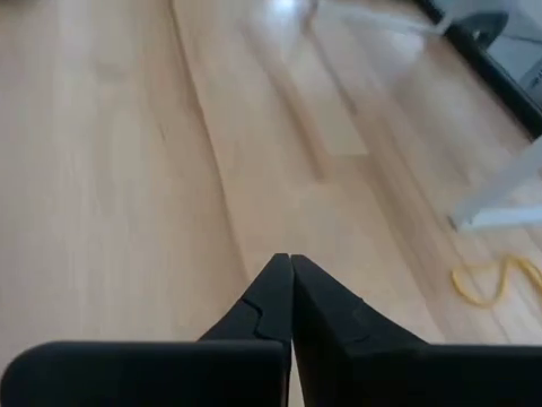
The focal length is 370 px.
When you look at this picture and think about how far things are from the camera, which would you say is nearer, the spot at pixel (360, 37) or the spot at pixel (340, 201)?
spot at pixel (340, 201)
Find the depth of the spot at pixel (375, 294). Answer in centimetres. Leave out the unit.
22.4
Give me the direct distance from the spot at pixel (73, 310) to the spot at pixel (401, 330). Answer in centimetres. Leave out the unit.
15.2
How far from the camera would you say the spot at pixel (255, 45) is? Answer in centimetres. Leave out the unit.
34.4
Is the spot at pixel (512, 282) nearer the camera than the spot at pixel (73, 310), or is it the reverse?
spot at pixel (73, 310)
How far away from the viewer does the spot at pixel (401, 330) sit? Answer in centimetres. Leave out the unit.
6.3
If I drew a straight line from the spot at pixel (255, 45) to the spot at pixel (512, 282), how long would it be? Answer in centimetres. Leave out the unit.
29.0
